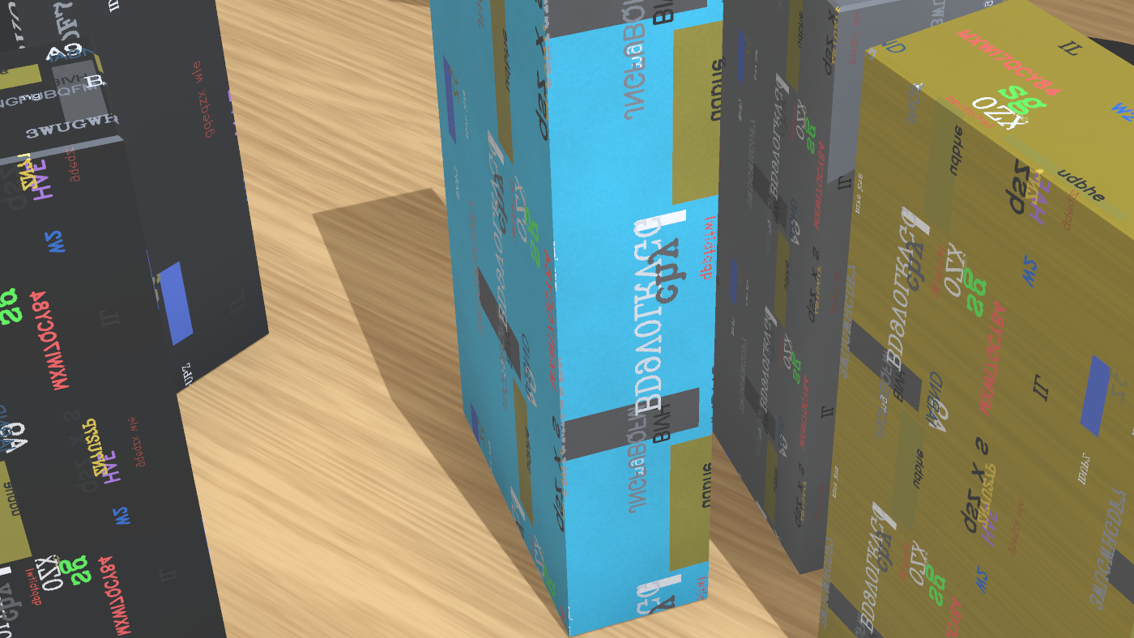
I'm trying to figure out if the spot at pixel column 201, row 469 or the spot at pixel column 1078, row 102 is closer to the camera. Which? the spot at pixel column 1078, row 102
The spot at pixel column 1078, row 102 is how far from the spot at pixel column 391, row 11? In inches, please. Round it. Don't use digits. seventeen inches
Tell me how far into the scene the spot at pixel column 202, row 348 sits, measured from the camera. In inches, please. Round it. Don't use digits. twenty-two inches
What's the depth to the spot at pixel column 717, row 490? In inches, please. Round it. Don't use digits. twenty inches
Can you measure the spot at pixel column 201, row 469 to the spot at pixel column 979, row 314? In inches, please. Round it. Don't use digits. ten inches
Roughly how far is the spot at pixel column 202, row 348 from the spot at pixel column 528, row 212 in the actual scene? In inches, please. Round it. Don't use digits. seven inches
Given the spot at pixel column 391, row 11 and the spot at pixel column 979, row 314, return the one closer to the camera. the spot at pixel column 979, row 314
